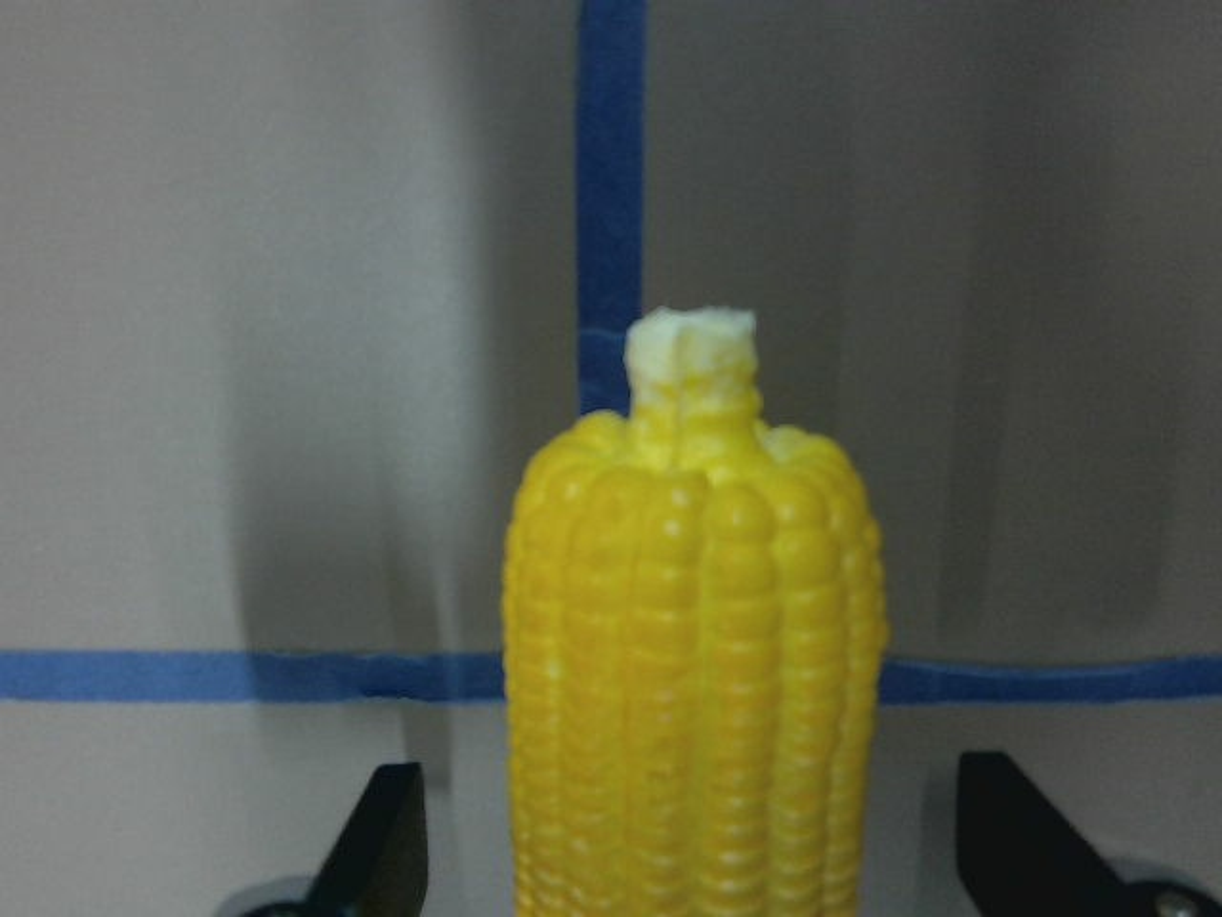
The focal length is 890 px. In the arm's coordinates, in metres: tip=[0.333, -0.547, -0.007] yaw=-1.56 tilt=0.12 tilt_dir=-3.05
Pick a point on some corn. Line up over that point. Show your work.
Corn: at (697, 625)
Spot straight below the gripper: (684, 777)
Offset right in the picture: about -0.002 m
Offset up in the picture: about 0.050 m
Picture right, in the arm's axes = (cos(yaw), sin(yaw)) = (cos(-1.56), sin(-1.56)) = (0.011, -1.000)
Picture up, in the arm's axes = (-sin(yaw), cos(yaw)) = (1.000, 0.011)
Move = offset right * picture right + offset up * picture up = -0.002 * (0.011, -1.000) + 0.050 * (1.000, 0.011) = (0.050, 0.003) m
New position = tip + move = (0.333, -0.547) + (0.050, 0.003) = (0.383, -0.544) m
Length of the move = sqrt(0.050^2 + 0.003^2) = 0.050 m
Lined up before the move (within 0.02 m)? 0.050 >= 0.02, so no
